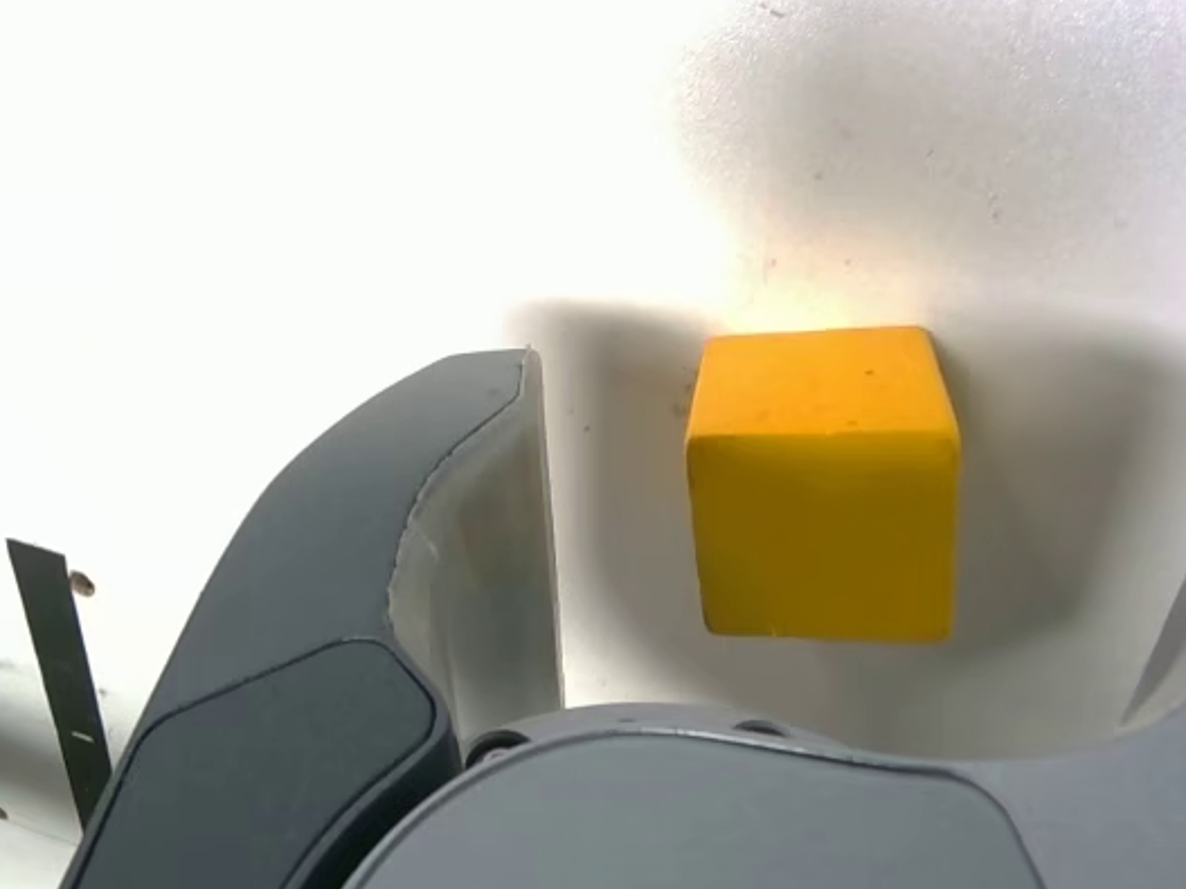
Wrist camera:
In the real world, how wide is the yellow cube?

About 3.9 centimeters, judging by the image.

